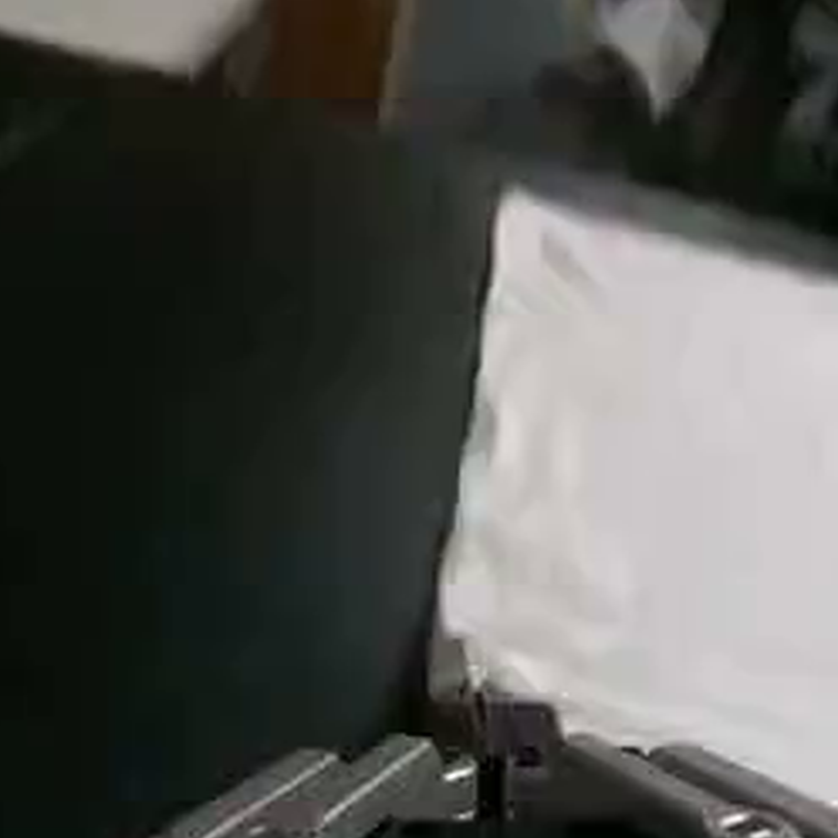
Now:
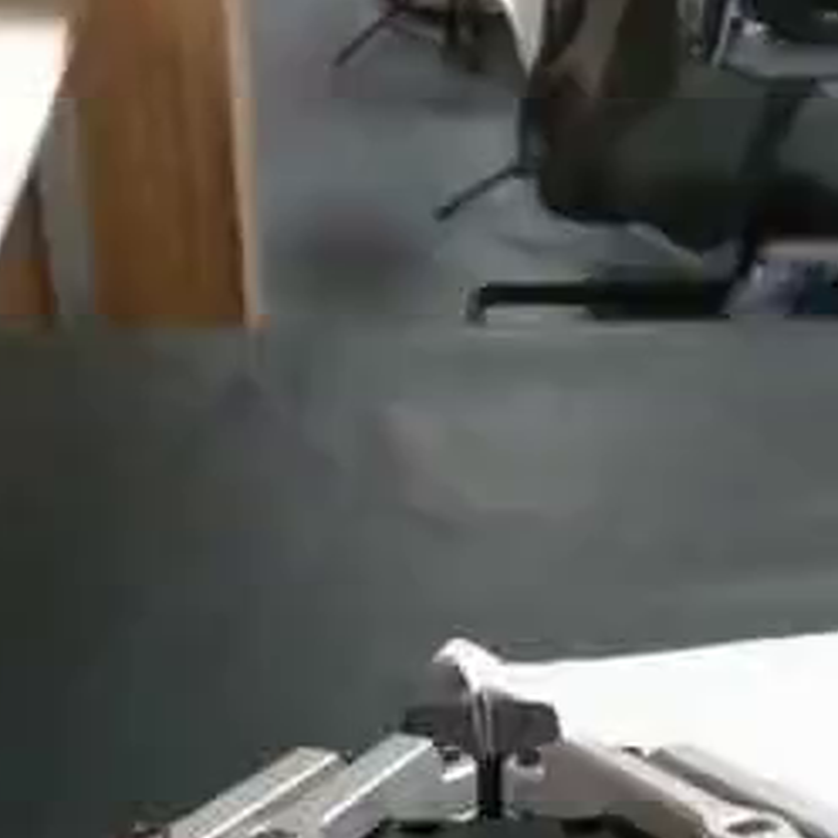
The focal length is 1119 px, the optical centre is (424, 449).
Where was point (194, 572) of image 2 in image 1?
[308, 213]
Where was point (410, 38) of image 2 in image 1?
[560, 115]
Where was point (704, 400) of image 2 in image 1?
[682, 233]
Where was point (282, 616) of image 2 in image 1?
[358, 243]
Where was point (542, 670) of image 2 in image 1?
[517, 305]
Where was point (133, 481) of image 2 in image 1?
[279, 167]
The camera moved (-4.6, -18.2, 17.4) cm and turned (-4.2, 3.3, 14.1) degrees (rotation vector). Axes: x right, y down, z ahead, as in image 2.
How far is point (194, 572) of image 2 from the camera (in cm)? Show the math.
Same point in image 1: (308, 213)
Lens distortion: small
Without the rotation = (308, 213) rotated by (4.2, -3.3, -14.1) degrees = (175, 169)
Disparity in y = 169 - 572 = -403 px
Pixels from centre = 169 - 449 = -280 px
Depth = (focal length × move down - pixels from centre × move ahead) / disparity = (1119 × (-18.2) - (-280) × 17.4) / (-403) = (-20365.8 - (-4872)) / (-403) = -15493.8 / (-403) = 38.4 cm
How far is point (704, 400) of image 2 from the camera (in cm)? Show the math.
Same point in image 1: (682, 233)
Lens distortion: small
Without the rotation = (682, 233) rotated by (4.2, -3.3, -14.1) degrees = (549, 101)
Disparity in y = 101 - 400 = -299 px
Pixels from centre = 101 - 449 = -348 px
Depth = (focal length × move down - pixels from centre × move ahead) / disparity = (1119 × (-18.2) - (-348) × 17.4) / (-299) = (-20365.8 - (-6055.2)) / (-299) = -14310.6 / (-299) = 47.9 cm
